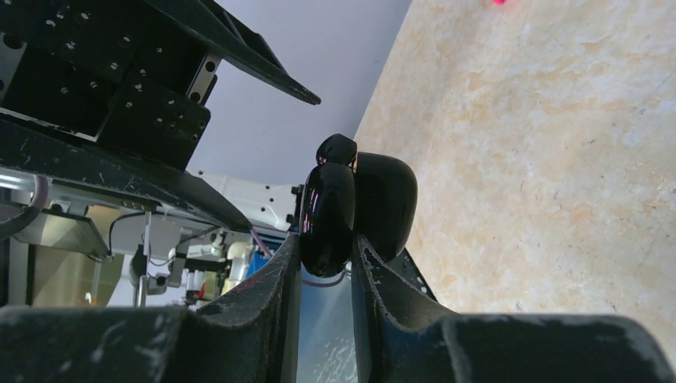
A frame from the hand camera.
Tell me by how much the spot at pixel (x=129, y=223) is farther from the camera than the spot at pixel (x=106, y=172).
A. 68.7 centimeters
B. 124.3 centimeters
A.
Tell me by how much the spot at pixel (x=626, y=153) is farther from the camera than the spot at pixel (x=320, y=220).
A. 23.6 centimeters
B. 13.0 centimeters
B.
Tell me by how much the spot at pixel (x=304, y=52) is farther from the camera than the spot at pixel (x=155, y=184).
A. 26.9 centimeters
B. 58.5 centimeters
B.
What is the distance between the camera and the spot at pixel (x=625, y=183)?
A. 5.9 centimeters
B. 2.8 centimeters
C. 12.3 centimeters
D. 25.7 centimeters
D.
